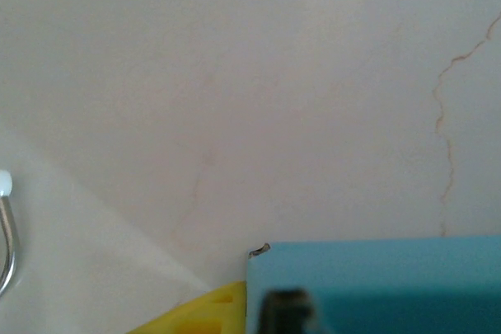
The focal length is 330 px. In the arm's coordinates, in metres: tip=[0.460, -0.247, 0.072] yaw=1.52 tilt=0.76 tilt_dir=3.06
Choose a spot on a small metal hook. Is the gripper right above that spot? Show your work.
Small metal hook: at (5, 228)
Spot straight below the gripper: (251, 294)
Error right in the picture ≈ -0.111 m
Error up in the picture ≈ 0.028 m
Picture right, in the arm's axes = (cos(yaw), sin(yaw)) = (cos(1.52), sin(1.52)) = (0.051, 0.999)
Picture up, in the arm's axes = (-sin(yaw), cos(yaw)) = (-0.999, 0.051)
Move = error right × picture right + error up × picture up = -0.111 × (0.051, 0.999) + 0.028 × (-0.999, 0.051) = (-0.034, -0.109) m
Target = tip + move = (0.460, -0.247) + (-0.034, -0.109) = (0.426, -0.356) m
Distance to move = √((-0.034)² + (-0.109)²) = 0.114 m
Lined up (within 0.02 m)? 0.114 ≥ 0.02, so no
